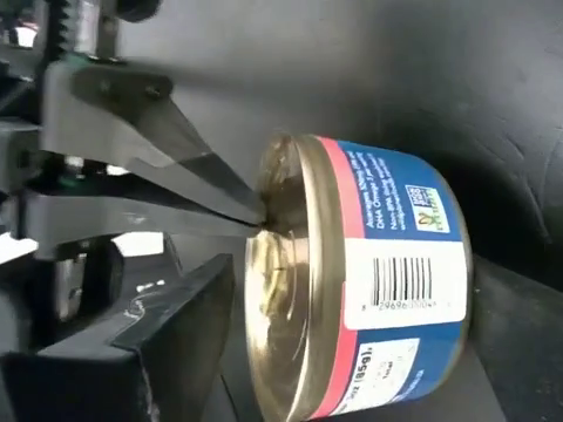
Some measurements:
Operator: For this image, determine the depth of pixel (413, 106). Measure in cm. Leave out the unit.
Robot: 13.8
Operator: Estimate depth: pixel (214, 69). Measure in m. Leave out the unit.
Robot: 0.296
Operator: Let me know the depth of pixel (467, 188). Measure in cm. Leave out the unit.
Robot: 12.1
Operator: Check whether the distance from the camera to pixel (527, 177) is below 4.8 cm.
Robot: No
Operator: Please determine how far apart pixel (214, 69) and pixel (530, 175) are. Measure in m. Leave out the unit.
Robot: 0.248
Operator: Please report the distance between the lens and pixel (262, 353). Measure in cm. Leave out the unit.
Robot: 12.9
